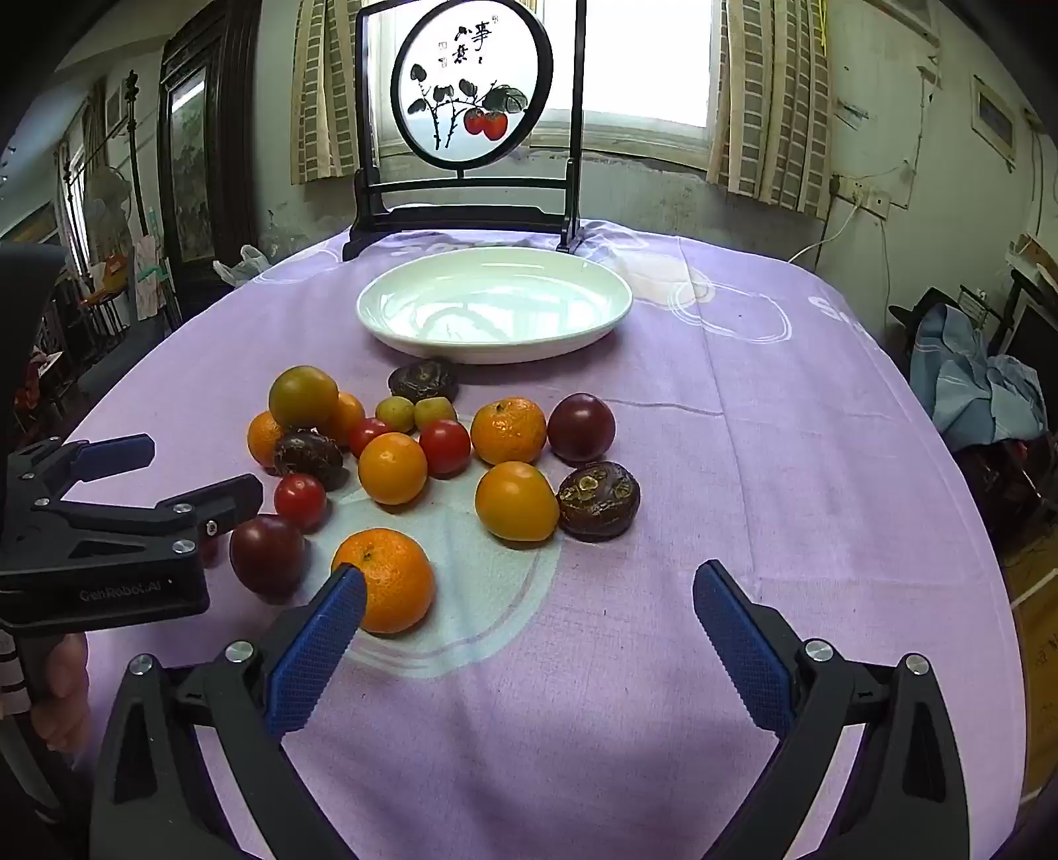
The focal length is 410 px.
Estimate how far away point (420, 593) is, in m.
0.152
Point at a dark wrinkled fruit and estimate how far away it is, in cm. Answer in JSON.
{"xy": [600, 494], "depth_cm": 19.4}
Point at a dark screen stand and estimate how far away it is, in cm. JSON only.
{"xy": [376, 222], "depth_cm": 56.8}
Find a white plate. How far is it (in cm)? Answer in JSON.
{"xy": [471, 305], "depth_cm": 37.9}
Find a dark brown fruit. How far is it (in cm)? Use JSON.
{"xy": [303, 452], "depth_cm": 19.3}
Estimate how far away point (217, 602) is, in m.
0.157
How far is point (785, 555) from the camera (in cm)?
18.7
